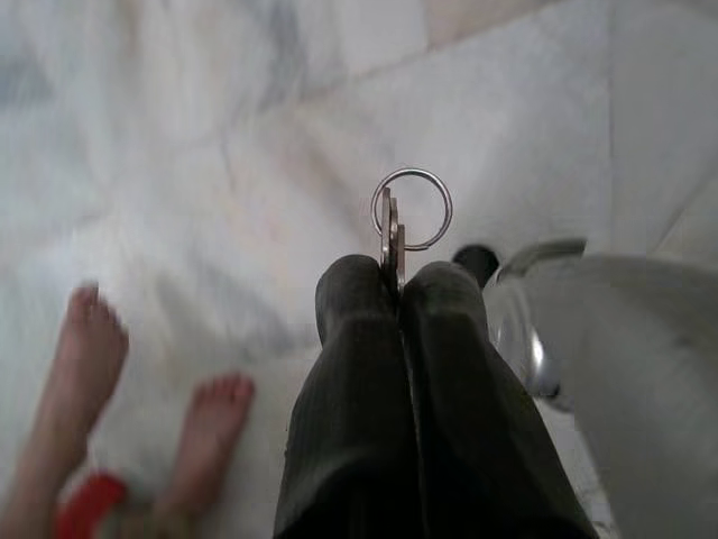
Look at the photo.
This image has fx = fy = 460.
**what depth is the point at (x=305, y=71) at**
61.0cm

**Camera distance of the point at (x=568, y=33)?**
58.3cm

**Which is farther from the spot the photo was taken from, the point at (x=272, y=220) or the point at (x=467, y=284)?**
The point at (x=272, y=220)

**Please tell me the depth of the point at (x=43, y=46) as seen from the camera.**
63.4cm

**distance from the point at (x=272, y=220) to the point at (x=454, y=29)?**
34.9cm

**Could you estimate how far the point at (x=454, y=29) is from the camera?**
59.0cm

